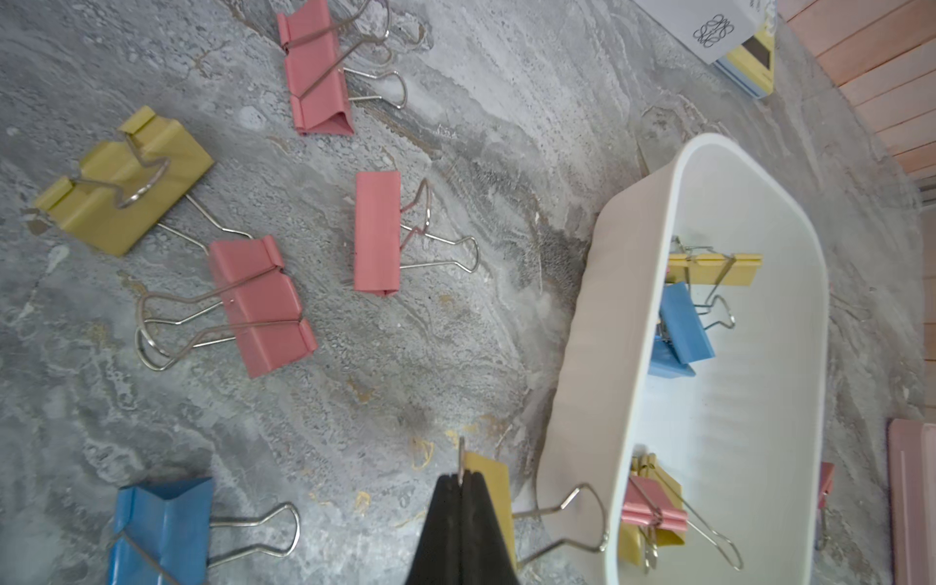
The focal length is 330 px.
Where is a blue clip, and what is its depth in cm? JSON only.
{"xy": [677, 309], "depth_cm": 22.3}
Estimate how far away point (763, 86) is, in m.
0.307
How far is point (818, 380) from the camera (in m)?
0.201
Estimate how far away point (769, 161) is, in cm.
32.7
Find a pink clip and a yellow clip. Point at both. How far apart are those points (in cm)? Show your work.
Pink clip: pixel (264, 299), depth ~ 13.1 cm
Yellow clip: pixel (105, 205), depth ~ 11.2 cm
Difference in the image plane ~ 5.2 cm
Depth difference = 13.1 - 11.2 = 1.9 cm
Straight-line distance = sqrt(difference in the image plane**2 + depth difference**2) = sqrt(5.2**2 + 1.9**2) = 5.5 cm
